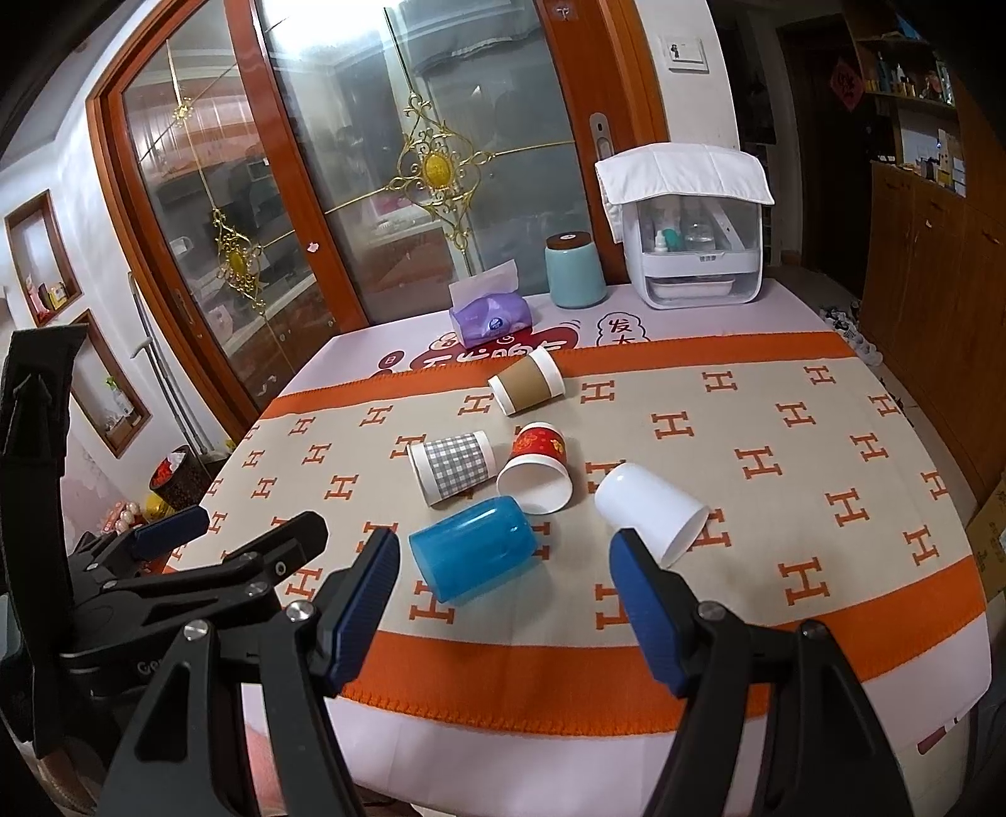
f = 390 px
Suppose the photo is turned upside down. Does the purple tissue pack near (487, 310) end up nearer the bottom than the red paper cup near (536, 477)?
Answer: yes
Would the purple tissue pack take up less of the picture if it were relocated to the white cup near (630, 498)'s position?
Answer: no
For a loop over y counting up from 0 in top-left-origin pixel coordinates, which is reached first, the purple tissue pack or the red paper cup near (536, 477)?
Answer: the purple tissue pack
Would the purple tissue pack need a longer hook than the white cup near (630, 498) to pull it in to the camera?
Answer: yes
